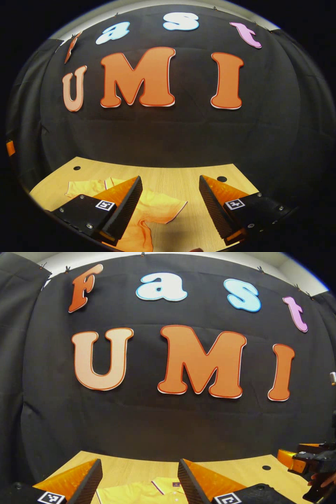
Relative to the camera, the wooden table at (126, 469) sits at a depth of 55.6 cm.
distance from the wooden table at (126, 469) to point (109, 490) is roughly 18.2 cm
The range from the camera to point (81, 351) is 63.9 cm.
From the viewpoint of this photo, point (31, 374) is 56.2 cm away.
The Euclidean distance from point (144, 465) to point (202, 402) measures 43.5 cm.
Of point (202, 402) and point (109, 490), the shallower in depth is point (109, 490).
